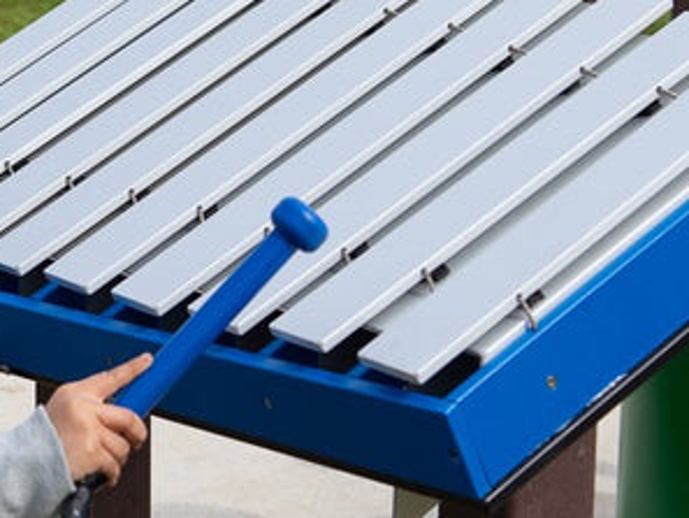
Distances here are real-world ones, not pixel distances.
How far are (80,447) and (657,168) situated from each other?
2.25 feet

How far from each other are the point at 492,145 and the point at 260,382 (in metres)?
0.40

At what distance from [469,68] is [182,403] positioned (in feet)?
1.72

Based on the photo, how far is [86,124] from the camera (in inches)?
100

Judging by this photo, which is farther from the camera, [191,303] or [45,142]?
[45,142]

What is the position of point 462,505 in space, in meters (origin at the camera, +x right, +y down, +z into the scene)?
(0.11, 0.23, 1.95)

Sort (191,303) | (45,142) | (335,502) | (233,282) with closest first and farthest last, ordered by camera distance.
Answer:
(233,282)
(191,303)
(45,142)
(335,502)

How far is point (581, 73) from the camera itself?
2.33 meters

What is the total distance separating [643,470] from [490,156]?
0.98 meters

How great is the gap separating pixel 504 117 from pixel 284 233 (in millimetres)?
584

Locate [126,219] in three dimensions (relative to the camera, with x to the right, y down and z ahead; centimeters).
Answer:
(-24, -4, 228)

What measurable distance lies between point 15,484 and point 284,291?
1.41ft

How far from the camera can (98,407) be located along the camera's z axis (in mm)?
1765

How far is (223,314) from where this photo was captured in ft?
5.80

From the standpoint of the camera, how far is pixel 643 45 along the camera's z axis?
2.34 m

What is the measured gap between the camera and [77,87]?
8.63ft

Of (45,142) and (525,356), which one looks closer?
(525,356)

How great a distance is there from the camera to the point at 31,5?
10.3 meters

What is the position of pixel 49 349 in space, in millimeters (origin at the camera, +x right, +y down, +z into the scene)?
(-320, 99, 2235)

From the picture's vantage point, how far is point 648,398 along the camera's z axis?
3013 millimetres

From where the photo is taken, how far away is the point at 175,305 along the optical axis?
2.14m

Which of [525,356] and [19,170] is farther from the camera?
[19,170]

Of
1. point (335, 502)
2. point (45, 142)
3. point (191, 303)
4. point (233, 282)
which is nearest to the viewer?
point (233, 282)
